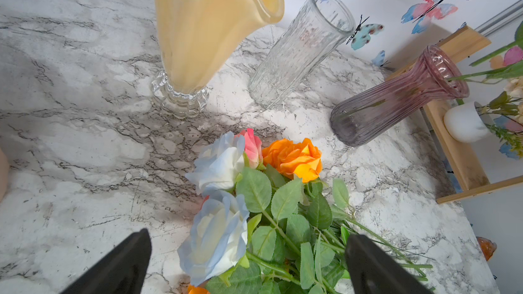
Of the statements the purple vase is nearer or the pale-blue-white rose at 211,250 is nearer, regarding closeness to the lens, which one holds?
The pale-blue-white rose is nearer
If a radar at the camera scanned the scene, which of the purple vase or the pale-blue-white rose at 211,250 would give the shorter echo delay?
The pale-blue-white rose
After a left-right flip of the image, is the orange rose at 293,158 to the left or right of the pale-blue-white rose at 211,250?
Left
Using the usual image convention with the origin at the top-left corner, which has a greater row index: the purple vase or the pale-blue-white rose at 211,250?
The pale-blue-white rose
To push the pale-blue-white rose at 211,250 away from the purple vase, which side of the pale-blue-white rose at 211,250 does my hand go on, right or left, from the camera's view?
Right
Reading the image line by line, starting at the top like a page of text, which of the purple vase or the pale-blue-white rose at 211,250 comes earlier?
The purple vase
